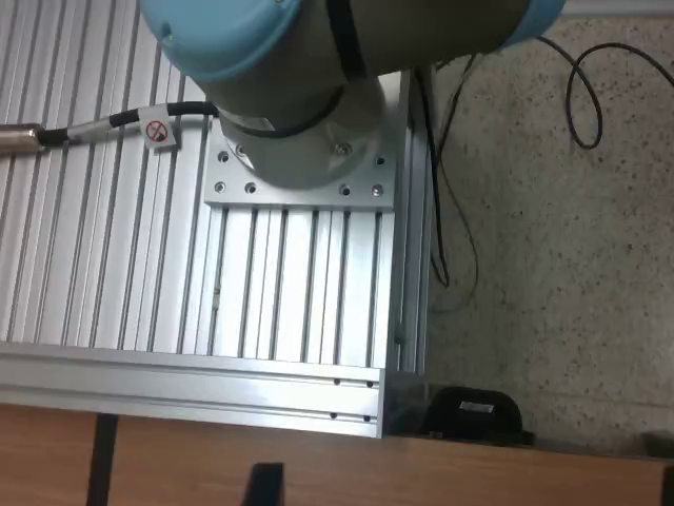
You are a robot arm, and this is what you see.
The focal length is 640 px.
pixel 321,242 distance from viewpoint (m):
0.600
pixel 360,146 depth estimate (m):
0.568
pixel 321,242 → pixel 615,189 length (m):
0.919
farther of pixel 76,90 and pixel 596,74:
pixel 596,74
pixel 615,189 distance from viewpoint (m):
1.307
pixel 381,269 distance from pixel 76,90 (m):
0.382
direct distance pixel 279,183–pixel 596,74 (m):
1.029
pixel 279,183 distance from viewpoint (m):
0.585
